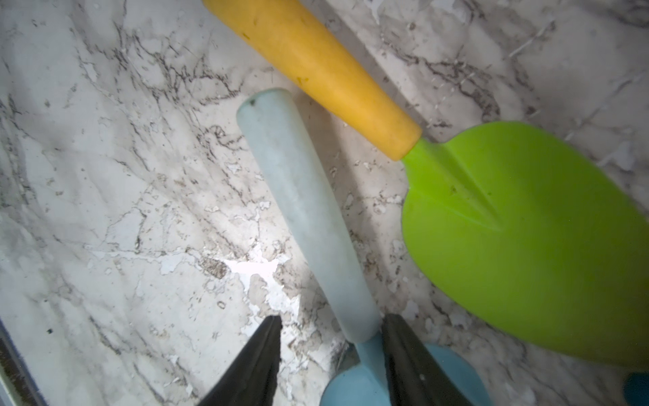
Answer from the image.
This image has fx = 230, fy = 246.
Compute the depth of the pale blue shovel at (309,210) in camera coordinates.
a) 1.2 cm
b) 9.1 cm
c) 2.3 cm
d) 4.6 cm
Answer: b
How far is the marble table at (123,210) beyond the point at (581,23) as seen from the camera?
a) 4.3 cm
b) 0.9 cm
c) 2.0 cm
d) 9.4 cm
Answer: a
How far is the point at (581,23) to the marble table at (123,210)?
a) 24.4 cm
b) 60.2 cm
c) 38.3 cm
d) 15.5 cm
Answer: a
The point at (72,390) or the green-bladed shovel at (509,228), which one's closer?
a) the green-bladed shovel at (509,228)
b) the point at (72,390)
Answer: a
At what distance from the camera does the point at (89,51) appear?
a) 35.0 cm
b) 8.9 cm
c) 22.2 cm
d) 14.0 cm
Answer: d
Figure out whether the point at (75,244) or the point at (503,155) is nearer the camera.
a) the point at (75,244)
b) the point at (503,155)
Answer: b
